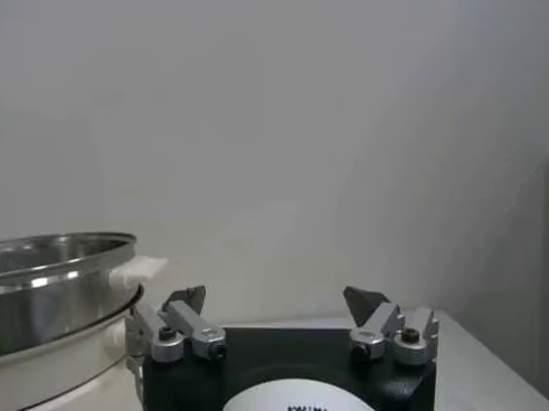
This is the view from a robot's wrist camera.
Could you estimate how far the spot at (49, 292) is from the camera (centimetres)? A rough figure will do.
Roughly 34 centimetres.
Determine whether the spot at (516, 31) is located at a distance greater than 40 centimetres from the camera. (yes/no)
Yes
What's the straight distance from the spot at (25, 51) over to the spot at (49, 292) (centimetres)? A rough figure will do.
Straight line: 48 centimetres.
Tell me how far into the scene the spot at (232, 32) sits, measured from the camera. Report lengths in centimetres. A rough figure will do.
Roughly 62 centimetres.
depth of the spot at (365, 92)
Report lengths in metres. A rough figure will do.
Depth: 0.65 metres.
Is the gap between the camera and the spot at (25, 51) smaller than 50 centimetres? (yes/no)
No
